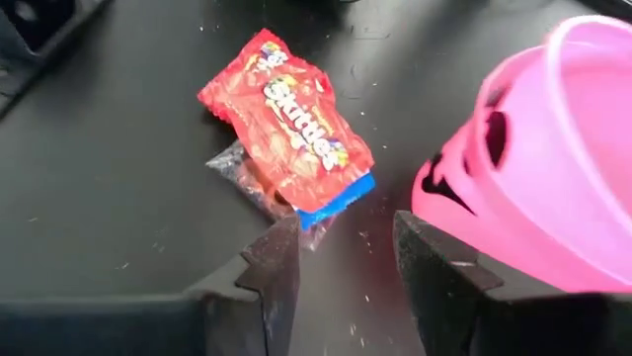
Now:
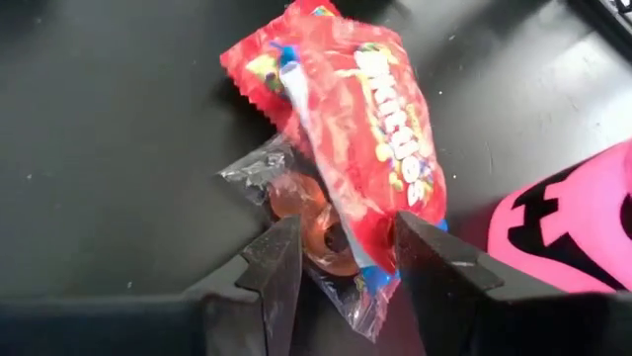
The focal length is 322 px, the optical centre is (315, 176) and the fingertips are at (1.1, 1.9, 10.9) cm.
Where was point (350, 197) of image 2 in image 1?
[279, 174]
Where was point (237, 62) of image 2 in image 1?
[209, 96]
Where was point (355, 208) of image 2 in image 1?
[284, 180]
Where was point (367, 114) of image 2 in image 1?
[279, 122]
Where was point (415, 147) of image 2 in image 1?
[322, 132]
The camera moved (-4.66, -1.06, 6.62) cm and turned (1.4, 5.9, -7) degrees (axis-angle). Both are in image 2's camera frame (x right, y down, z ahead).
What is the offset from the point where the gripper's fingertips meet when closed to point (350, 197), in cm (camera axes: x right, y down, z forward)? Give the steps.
In image 1: (279, 174)
Lens distortion: small
Without the rotation = (279, 174) rotated by (-1.4, -5.9, 7) degrees = (245, 175)
Disparity in x = 245 − 350 = -105 px
Pixels from centre = 245 − 315 = -70 px
Depth = (focal length × move right − pixels from centre × move ahead) / disparity = (322 × (-4.66) − (-70) × 6.62) / (-105) = (-1500.52 − (-463.4)) / (-105) = -1037.12 / (-105) = 9.9 cm
Right of the camera = (x − centre x) × depth / focal length = (350 − 315) × 9.9 / 322 = 1.1 cm
Down from the camera = (y − centre y) × depth / focal length = (197 − 176) × 9.9 / 322 = 0.6 cm
Offset = (right, down, depth) − fingertips = (1.1, 0.6, 9.9) − (1.1, 1.9, 10.9) = (0.0, -1.3, -1.0) cm
Would the fingertips close on that exact spot? maybe
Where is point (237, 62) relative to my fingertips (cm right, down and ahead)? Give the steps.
In image 1: (209, 96)
Lens distortion: small
Without the rotation = (209, 96) rotated by (-1.4, -5.9, 7) degrees = (182, 87)
Disparity in x = 182 − 237 = -55 px
Pixels from centre = 182 − 315 = -133 px
Depth = (focal length × move right − pixels from centre × move ahead) / disparity = (322 × (-4.66) − (-133) × 6.62) / (-55) = (-1500.52 − (-880.46)) / (-55) = -620.06 / (-55) = 11.3 cm
Right of the camera = (x − centre x) × depth / focal length = (237 − 315) × 11.3 / 322 = -2.7 cm
Down from the camera = (y − centre y) × depth / focal length = (62 − 176) × 11.3 / 322 = -4.0 cm
Offset = (right, down, depth) − fingertips = (-2.7, -4.0, 11.3) − (1.1, 1.9, 10.9) = (-3.8, -5.9, 0.4) cm
Would the fingertips close on that exact spot? no
